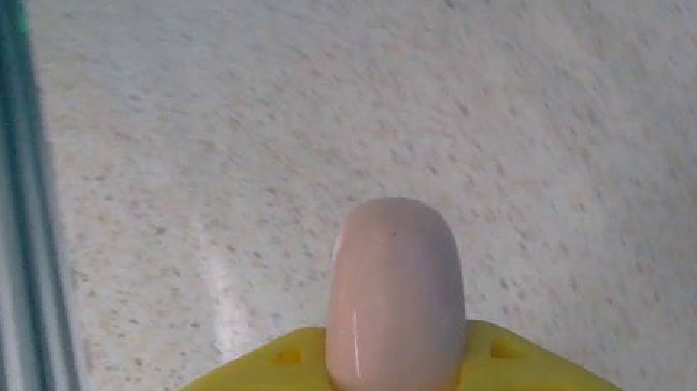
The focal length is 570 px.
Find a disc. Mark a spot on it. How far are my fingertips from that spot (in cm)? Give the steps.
Where the fingertips would meet: at (397, 359), depth ≈ 9.3 cm
Disc: at (394, 303), depth ≈ 7.7 cm
Forward = object depth - fingertip depth = 7.7 - 9.3 = -1.6 cm
Right of the fingertips ≈ -0.1 cm
Down from the fingertips ≈ -1.4 cm
Straight-line distance = √(forward² + right² + down²) = √((-1.6)² + (-0.1)² + (-1.4)²) = 2.1 cm
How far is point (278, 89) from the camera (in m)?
0.353
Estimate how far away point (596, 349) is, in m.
0.258
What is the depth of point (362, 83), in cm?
34.0
